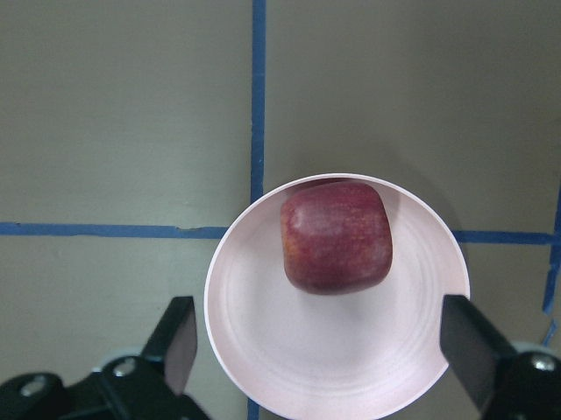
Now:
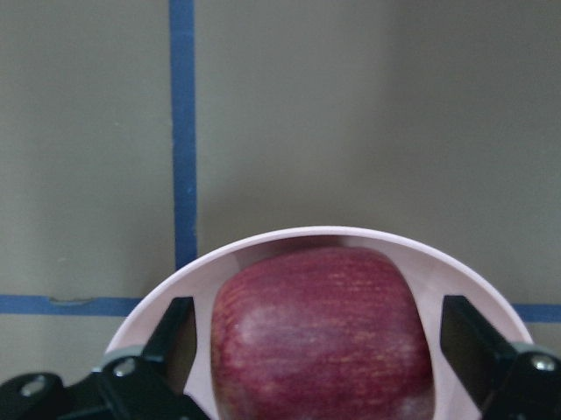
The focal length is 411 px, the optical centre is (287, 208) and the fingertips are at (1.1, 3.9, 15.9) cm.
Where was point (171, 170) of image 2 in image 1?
[250, 149]
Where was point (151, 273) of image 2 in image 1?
[236, 209]
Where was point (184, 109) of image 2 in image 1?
[258, 115]
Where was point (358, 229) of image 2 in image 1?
[356, 175]
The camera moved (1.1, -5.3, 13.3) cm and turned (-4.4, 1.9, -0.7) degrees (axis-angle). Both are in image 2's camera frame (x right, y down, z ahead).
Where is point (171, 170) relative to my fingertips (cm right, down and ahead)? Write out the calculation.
Same point in image 1: (250, 149)
Lens distortion: small
Without the rotation = (250, 149) rotated by (4.4, -1.9, 0.7) degrees = (237, 116)
Shift in x = 237 - 171 = 66 px
Pixels from centre = 237 - 287 = -50 px
Depth = (focal length · move right - pixels from centre · move ahead) / shift = (411 · 1.1 - (-50) · 13.3) / 66 = (452.1 - (-665)) / 66 = 1117.1 / 66 = 16.9 cm
Right of the camera = (x - centre x) · depth / focal length = (171 - 287) · 16.9 / 411 = -4.8 cm
Down from the camera = (y - centre y) · depth / focal length = (170 - 208) · 16.9 / 411 = -1.6 cm
Offset = (right, down, depth) - fingertips = (-4.8, -1.6, 16.9) - (1.1, 3.9, 15.9) = (-5.9, -5.5, 1.0) cm
If I closed now, would that point be between the fingertips? no
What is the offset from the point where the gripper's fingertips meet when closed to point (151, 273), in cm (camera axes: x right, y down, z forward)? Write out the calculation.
Same point in image 1: (236, 209)
Lens distortion: small
Without the rotation = (236, 209) rotated by (4.4, -1.9, 0.7) degrees = (222, 177)
Shift in y = 177 - 273 = -96 px
Pixels from centre = 177 - 208 = -31 px
Depth = (focal length · move down - pixels from centre · move ahead) / shift = (411 · (-5.3) - (-31) · 13.3) / (-96) = (-2178.3 - (-412.3)) / (-96) = -1766 / (-96) = 18.4 cm
Right of the camera = (x - centre x) · depth / focal length = (151 - 287) · 18.4 / 411 = -6.1 cm
Down from the camera = (y - centre y) · depth / focal length = (273 - 208) · 18.4 / 411 = 2.9 cm
Offset = (right, down, depth) - fingertips = (-6.1, 2.9, 18.4) - (1.1, 3.9, 15.9) = (-7.2, -1.0, 2.5) cm
If I closed now, would that point be between the fingertips? no
